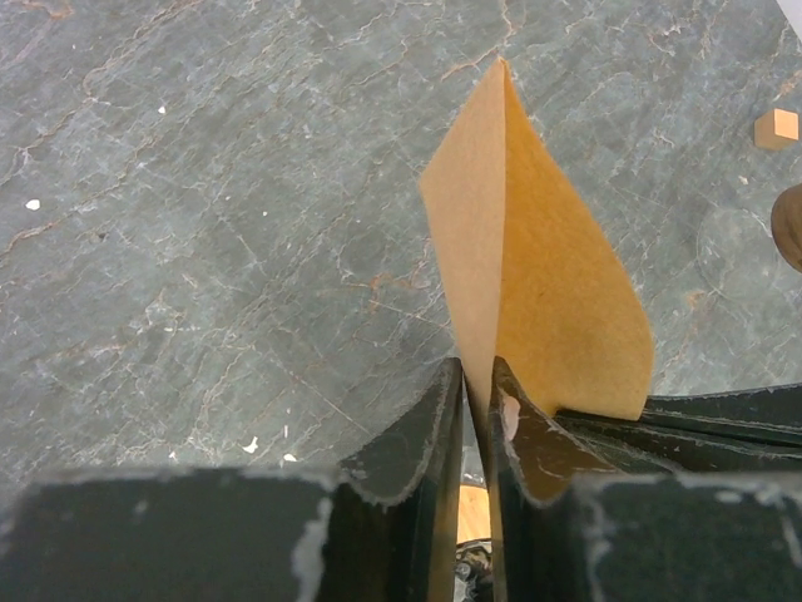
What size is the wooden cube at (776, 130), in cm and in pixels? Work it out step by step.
Real span ≈ 3.4 cm
Edges: (776, 109), (776, 149)
Span in pixels = 149 − 109 = 40 px
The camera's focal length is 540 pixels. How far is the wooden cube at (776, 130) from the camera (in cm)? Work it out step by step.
Depth = focal length × real span ÷ span in pixels = 540 × 3.4 ÷ 40 = 45.9 cm
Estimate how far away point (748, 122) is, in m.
0.490
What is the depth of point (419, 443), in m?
0.087
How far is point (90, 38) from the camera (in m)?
0.358
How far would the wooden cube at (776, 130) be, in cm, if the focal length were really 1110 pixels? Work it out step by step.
Depth = focal length × real span ÷ span in pixels = 1110 × 3.4 ÷ 40 = 94.3 cm
